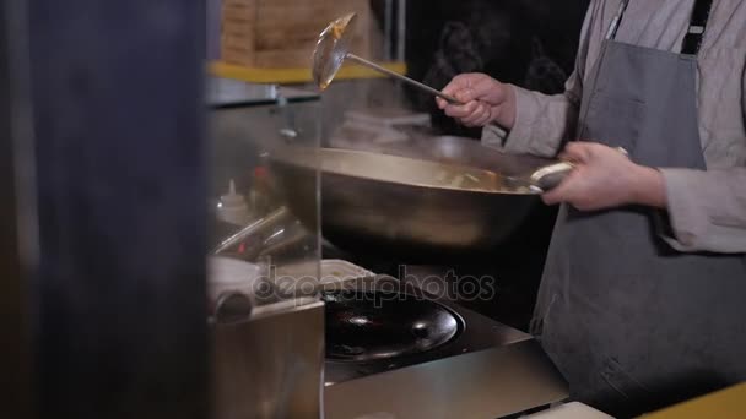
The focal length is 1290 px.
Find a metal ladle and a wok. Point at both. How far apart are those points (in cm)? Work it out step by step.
Metal ladle: at (340, 53), depth ≈ 181.8 cm
Wok: at (409, 199), depth ≈ 184.3 cm
Offset across the image ≈ 22.8 cm
Depth offset = 184.3 − 181.8 = 2.5 cm
Straight-line distance = √(offset across the image² + depth offset²) = √(22.8² + 2.5²) = 22.9 cm
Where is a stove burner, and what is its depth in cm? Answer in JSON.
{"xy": [384, 325], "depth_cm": 159.0}
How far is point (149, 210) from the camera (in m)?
0.931
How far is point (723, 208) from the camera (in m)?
1.714
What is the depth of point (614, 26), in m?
1.898
